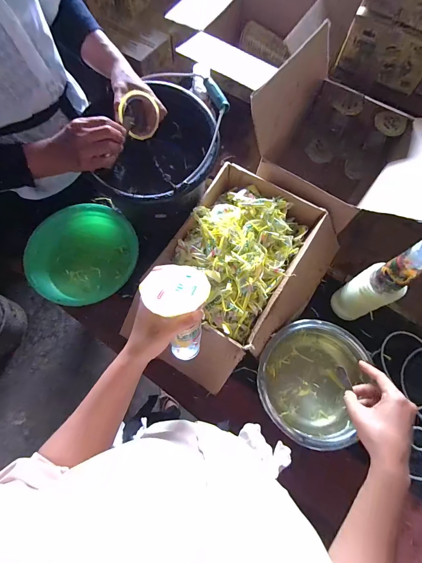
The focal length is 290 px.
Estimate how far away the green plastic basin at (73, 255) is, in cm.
64.7
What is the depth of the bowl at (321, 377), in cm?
59.0
